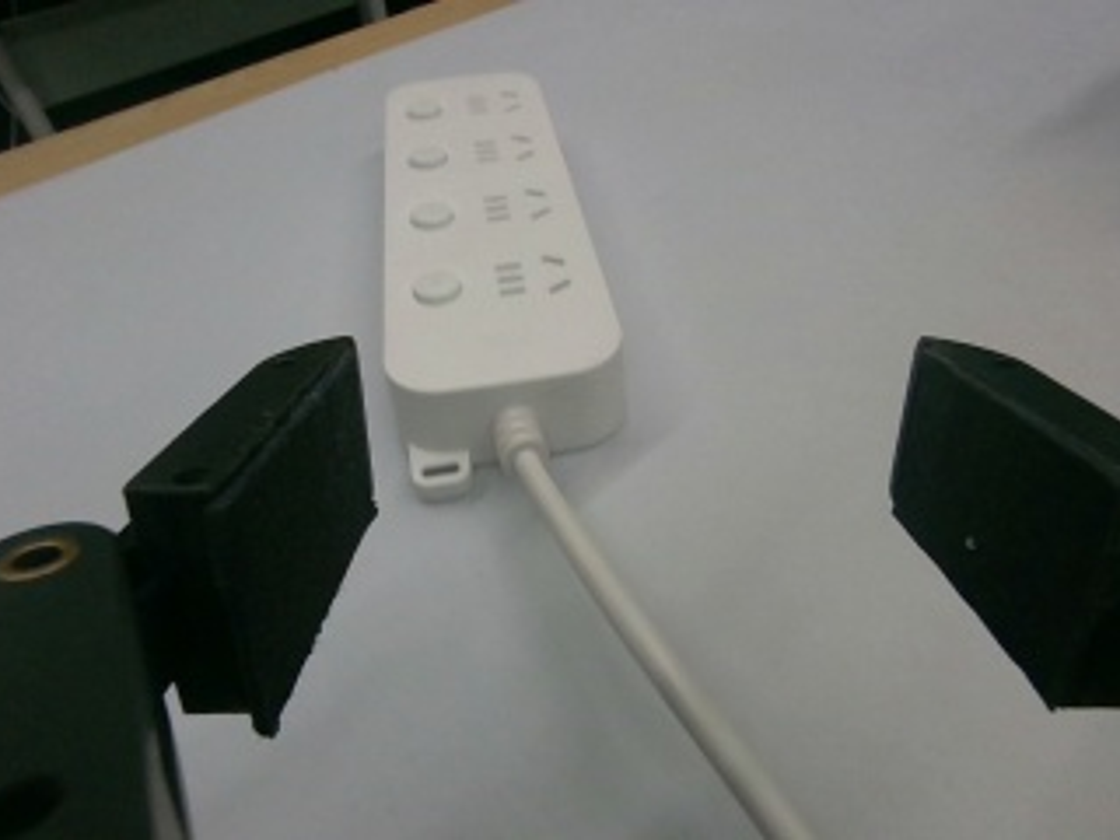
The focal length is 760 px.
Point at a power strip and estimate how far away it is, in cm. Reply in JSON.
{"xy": [502, 316], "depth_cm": 22.3}
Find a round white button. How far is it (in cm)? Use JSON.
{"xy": [428, 155], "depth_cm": 28.9}
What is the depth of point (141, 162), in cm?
36.4
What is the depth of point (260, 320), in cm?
27.4
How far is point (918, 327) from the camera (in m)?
0.258
